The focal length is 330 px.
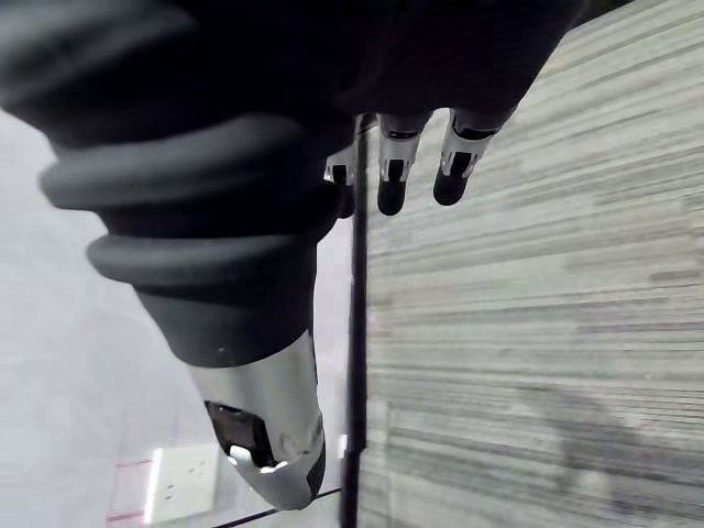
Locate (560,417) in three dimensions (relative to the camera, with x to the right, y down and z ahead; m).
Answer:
(0.318, 0.207, 0.484)

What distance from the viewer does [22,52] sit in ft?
0.114

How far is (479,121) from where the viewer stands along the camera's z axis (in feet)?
0.358

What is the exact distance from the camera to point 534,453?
1.620 ft

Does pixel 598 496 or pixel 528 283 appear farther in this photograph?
pixel 528 283

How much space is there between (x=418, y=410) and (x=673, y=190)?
0.518m

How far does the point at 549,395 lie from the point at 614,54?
1.882ft

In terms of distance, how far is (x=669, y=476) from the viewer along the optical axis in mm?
398

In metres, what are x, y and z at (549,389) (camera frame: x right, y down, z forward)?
(0.312, 0.172, 0.501)

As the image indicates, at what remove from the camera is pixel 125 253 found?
49 mm

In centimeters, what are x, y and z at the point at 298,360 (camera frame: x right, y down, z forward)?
(-0.8, 1.6, 6.3)

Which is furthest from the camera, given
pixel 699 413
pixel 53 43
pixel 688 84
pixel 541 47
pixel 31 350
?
pixel 688 84

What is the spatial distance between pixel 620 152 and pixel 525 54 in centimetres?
61.7

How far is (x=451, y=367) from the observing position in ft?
1.975

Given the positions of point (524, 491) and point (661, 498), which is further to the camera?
point (524, 491)

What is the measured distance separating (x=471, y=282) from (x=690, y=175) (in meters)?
0.332

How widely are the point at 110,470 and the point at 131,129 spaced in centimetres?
44.6

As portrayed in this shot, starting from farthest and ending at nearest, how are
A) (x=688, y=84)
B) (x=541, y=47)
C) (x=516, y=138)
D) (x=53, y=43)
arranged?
(x=516, y=138) → (x=688, y=84) → (x=541, y=47) → (x=53, y=43)

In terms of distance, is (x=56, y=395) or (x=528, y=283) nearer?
(x=56, y=395)

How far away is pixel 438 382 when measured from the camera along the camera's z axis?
610mm

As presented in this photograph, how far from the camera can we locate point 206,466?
43.2cm

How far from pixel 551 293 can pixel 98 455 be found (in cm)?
64.1

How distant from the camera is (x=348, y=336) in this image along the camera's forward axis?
2.300 ft
